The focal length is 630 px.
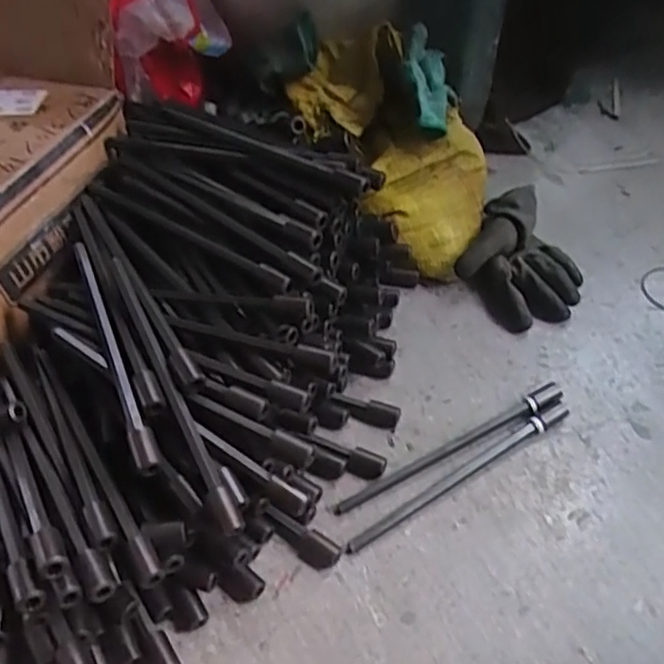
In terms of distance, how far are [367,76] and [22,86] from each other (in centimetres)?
36.2

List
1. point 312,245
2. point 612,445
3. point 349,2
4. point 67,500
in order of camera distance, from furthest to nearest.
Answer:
1. point 349,2
2. point 612,445
3. point 312,245
4. point 67,500

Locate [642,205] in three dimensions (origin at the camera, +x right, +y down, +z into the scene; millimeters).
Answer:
(391, -159, 798)

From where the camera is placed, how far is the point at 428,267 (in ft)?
2.276

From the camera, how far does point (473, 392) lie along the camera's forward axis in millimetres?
608

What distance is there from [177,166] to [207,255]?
97 millimetres

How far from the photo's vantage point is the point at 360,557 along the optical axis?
1.654ft

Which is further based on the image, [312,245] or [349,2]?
[349,2]

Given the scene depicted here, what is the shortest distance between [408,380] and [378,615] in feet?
0.723

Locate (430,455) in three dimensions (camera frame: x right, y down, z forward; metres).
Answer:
(0.087, 0.109, 0.559)

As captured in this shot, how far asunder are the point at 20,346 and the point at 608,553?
517 mm

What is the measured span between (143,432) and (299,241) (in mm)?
188

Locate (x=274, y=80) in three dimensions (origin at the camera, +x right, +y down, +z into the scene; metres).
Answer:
(-0.067, -0.293, 0.736)

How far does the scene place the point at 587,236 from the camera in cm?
74.8

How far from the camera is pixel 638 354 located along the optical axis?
0.635 m

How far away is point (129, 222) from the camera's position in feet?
1.866

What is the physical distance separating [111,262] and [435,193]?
0.364 m

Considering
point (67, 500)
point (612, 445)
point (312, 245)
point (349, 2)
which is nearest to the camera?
point (67, 500)

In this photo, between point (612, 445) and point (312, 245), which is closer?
point (312, 245)

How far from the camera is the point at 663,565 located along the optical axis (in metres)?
0.496

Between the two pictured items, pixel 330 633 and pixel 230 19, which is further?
pixel 230 19

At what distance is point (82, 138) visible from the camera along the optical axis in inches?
22.72

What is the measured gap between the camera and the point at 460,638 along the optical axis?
1.521ft
